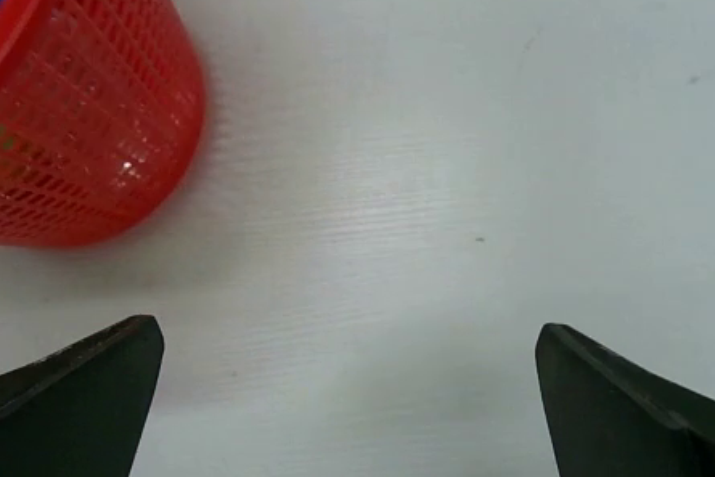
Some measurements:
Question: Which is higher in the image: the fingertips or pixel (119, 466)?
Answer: The fingertips.

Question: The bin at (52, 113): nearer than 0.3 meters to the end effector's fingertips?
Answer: Yes.

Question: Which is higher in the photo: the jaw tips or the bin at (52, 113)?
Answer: The bin at (52, 113).

